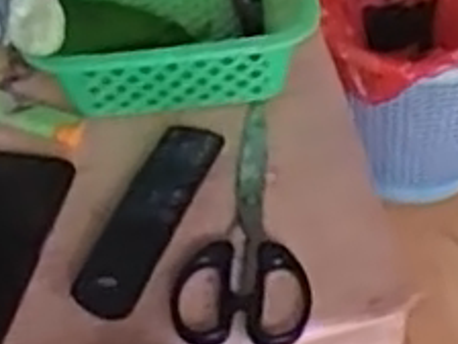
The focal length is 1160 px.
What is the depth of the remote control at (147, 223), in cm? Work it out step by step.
Edges: (196, 127), (93, 317)
Actual span parallel to the image plane ≈ 12.6 cm
Span in the image = √((196 − 93)² + (317 − 127)²) = 216 px
Depth = focal length × actual span / span in the image = 1160 × 12.6 / 216 = 67.7 cm
